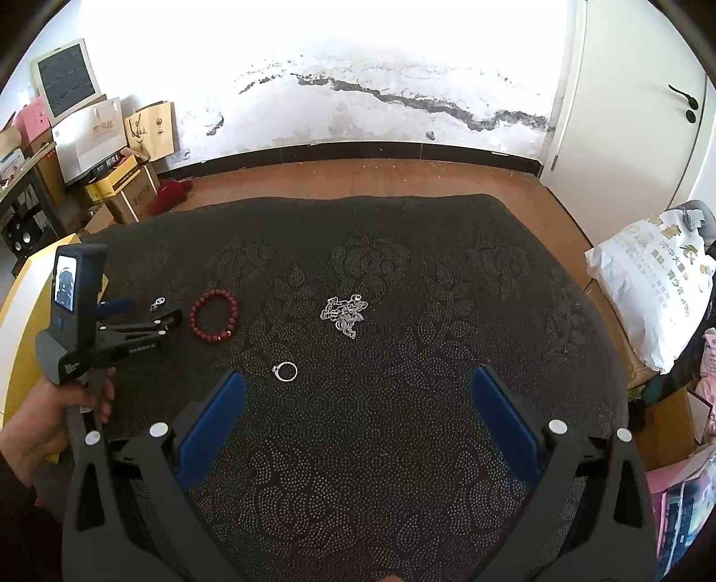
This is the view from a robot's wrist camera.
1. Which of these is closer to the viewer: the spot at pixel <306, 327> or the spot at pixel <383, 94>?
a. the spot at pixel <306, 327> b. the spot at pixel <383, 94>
a
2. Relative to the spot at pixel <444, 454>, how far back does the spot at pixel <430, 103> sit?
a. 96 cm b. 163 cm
a
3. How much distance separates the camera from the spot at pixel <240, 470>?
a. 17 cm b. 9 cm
a
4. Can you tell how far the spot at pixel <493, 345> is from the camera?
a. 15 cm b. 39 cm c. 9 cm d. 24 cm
d
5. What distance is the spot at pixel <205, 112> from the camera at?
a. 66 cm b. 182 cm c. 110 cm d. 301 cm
c
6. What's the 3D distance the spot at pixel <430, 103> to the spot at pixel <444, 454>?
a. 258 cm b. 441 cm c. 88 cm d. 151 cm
d
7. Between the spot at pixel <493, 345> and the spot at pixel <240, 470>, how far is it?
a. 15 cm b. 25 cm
b
